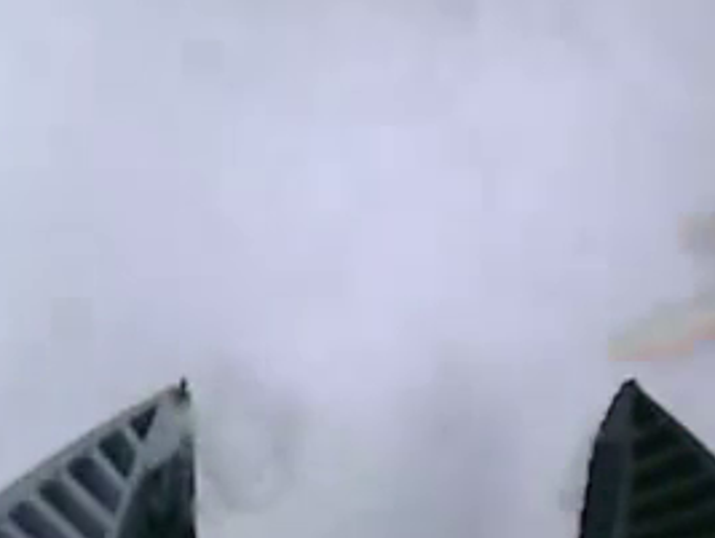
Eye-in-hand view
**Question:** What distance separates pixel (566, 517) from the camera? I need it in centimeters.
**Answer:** That's 16 centimetres.

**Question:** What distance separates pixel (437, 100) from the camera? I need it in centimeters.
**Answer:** That's 17 centimetres.

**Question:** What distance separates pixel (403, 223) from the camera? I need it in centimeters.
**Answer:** That's 17 centimetres.

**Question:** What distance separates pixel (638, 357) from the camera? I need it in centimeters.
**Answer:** That's 16 centimetres.

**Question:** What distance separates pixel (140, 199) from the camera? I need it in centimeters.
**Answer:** That's 19 centimetres.

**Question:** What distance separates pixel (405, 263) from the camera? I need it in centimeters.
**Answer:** That's 17 centimetres.

